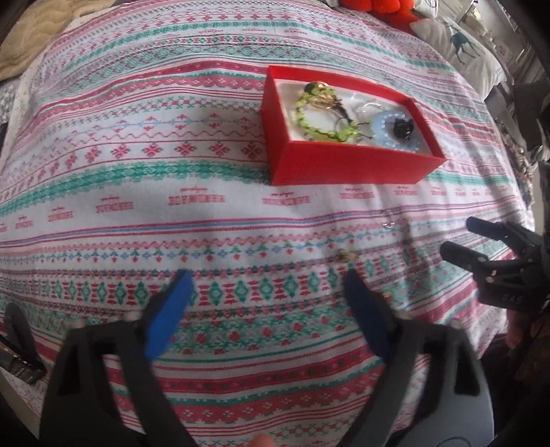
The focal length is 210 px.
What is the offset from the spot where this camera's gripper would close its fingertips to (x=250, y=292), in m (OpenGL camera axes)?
(-0.011, -0.017, -0.009)

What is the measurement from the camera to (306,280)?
0.149 meters

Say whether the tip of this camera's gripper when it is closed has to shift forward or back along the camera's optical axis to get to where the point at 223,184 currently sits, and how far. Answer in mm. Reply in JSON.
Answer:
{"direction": "forward", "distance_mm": 24}

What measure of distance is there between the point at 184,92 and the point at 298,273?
19.9 centimetres

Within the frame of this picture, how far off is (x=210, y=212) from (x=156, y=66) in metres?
0.209

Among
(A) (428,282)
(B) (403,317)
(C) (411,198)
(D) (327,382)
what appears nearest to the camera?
(B) (403,317)

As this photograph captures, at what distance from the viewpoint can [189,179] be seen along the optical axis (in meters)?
0.146

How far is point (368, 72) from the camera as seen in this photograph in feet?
0.850

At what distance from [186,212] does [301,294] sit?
0.100 meters

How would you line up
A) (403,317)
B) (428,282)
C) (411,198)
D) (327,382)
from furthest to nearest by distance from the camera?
1. (411,198)
2. (428,282)
3. (327,382)
4. (403,317)

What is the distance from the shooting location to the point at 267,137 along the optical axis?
0.175 m

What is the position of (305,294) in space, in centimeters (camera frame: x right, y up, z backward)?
(2.9, -5.7, -14.6)

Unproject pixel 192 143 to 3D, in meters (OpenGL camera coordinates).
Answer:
(-0.062, 0.062, -0.164)

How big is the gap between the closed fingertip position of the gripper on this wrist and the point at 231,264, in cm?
2.6

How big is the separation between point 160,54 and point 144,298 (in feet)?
0.900

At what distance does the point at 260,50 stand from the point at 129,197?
240 millimetres

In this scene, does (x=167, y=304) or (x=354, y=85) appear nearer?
(x=167, y=304)

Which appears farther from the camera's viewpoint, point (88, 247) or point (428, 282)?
point (428, 282)

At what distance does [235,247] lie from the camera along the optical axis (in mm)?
145

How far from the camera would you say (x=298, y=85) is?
164 millimetres

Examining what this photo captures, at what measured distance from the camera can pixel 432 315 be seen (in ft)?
0.471

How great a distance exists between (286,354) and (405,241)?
152 mm

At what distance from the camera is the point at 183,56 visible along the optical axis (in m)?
0.188

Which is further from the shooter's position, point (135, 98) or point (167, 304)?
point (135, 98)

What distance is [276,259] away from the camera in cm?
14.9

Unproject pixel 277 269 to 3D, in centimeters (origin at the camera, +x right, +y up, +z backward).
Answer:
(0.8, -3.7, -14.7)

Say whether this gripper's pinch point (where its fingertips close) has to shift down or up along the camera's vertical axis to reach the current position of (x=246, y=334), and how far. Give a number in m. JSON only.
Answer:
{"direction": "down", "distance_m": 0.043}
